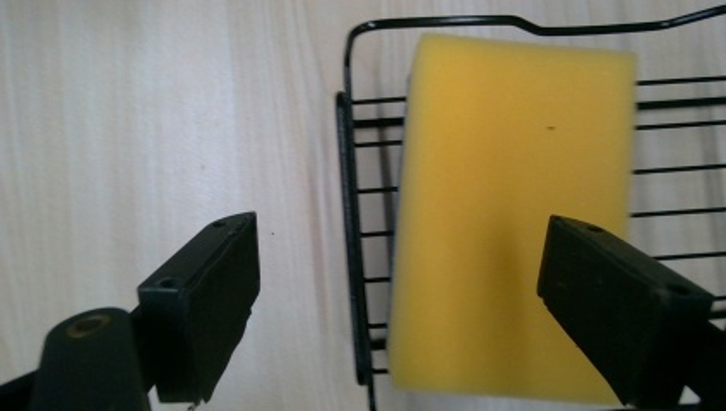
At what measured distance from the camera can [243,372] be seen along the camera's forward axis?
0.576 ft

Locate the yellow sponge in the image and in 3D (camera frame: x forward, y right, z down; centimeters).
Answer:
(514, 223), at (11.5, 4.7, 0.6)

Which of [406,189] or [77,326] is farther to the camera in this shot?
[406,189]

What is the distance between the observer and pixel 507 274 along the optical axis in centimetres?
11.5

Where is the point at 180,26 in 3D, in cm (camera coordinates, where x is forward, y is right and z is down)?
(18.2, -8.9, -8.8)

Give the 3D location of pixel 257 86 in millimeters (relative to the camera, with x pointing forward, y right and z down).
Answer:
(181, -51, -58)

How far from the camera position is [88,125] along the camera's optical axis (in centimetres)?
17.9

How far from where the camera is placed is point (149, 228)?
17.7 cm

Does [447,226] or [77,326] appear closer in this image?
[77,326]

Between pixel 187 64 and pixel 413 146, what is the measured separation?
0.130 metres

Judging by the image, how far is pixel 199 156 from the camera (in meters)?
0.179

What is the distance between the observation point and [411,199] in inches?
4.60

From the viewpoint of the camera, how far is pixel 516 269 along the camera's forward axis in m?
0.115

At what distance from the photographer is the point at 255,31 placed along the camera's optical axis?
18.2 cm

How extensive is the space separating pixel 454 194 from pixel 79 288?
7.03 inches

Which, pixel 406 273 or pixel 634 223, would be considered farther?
pixel 634 223

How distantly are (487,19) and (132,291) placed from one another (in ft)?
0.712

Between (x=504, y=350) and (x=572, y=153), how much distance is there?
0.213ft

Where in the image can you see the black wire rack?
(346,154)
